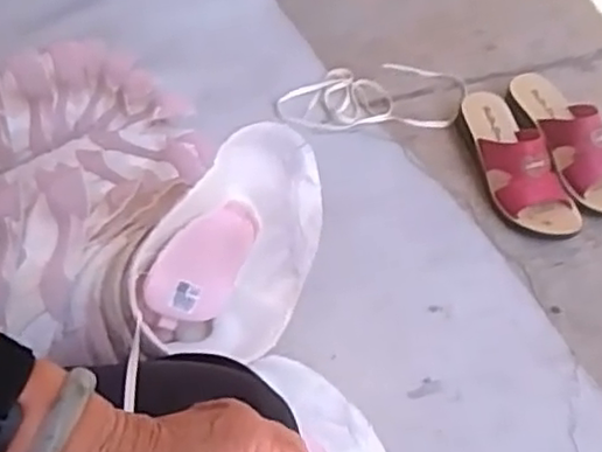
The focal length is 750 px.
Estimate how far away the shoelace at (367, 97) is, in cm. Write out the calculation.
Edge pixels: (278, 98), (464, 93)
Real span ≈ 25.8 cm
Span in the image = √((464 - 278)² + (98 - 93)²) = 186 px
Depth = focal length × real span / span in the image = 750 × 25.8 / 186 = 104.0 cm
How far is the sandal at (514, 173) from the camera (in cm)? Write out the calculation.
Edge pixels: (480, 91), (553, 238)
Real span ≈ 21.0 cm
Span in the image = √((553 - 480)² + (238 - 91)²) = 164 px
Depth = focal length × real span / span in the image = 750 × 21.0 / 164 = 96.0 cm
